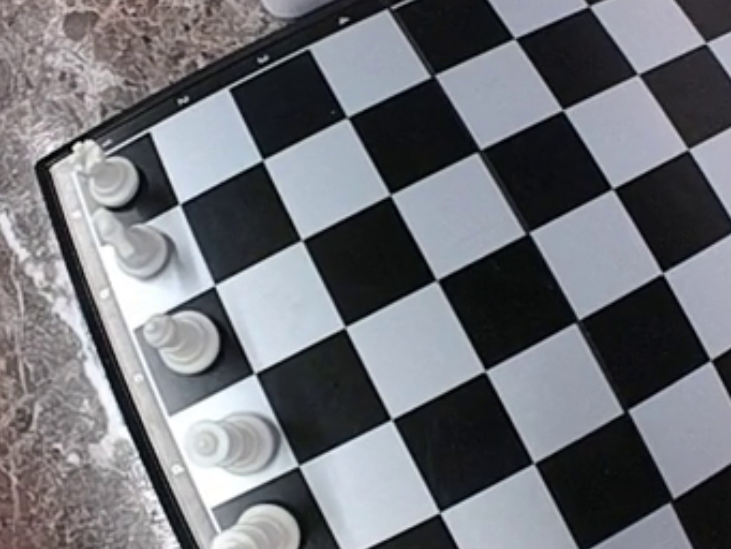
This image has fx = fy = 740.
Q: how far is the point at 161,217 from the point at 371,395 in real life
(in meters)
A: My estimate is 0.092 m.
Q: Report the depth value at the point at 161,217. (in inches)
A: Roughly 9.5 in from the viewpoint.
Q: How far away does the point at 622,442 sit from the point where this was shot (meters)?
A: Its depth is about 0.208 m.
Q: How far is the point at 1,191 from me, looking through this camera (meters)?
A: 0.269 m, roughly.
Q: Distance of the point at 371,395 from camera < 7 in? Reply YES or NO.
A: NO
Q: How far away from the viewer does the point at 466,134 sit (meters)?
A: 0.236 m, roughly.
